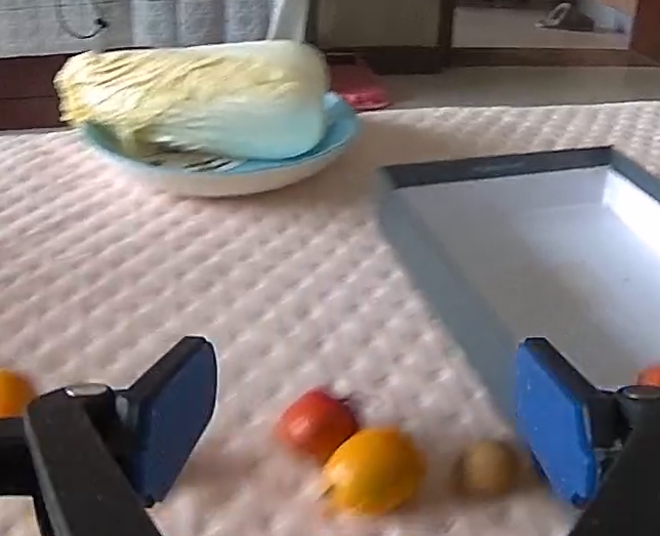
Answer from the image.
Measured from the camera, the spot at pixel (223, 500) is 290 mm away.
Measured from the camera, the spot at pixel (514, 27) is 3040 mm away.
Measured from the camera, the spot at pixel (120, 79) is 526 mm away.
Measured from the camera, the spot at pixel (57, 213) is 489 mm away.
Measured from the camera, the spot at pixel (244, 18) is 1813 mm away.
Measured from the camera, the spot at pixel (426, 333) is 391 mm away.
